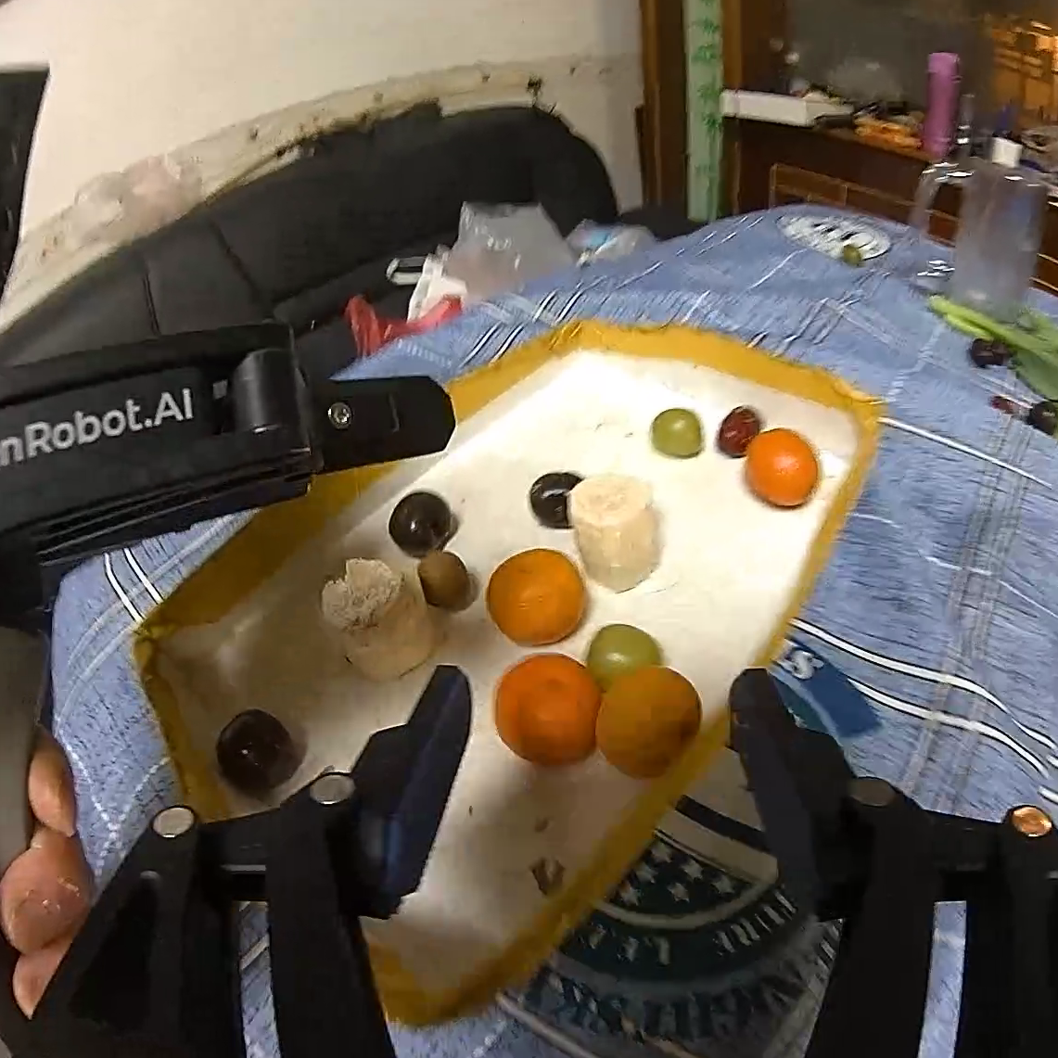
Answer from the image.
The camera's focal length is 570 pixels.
(1) Does the blue checked cloth at (1051, 632) come after or before the image centre in a right-to-left scan?
Solution: Before
(2) Where would you grab the tray at (237, 636), its left or right side, to pull it in toward the middle of the image?
Solution: Right
(3) Suppose you trimmed away the left half of the picture. Would most of the tray at (237, 636) remain?
Solution: No
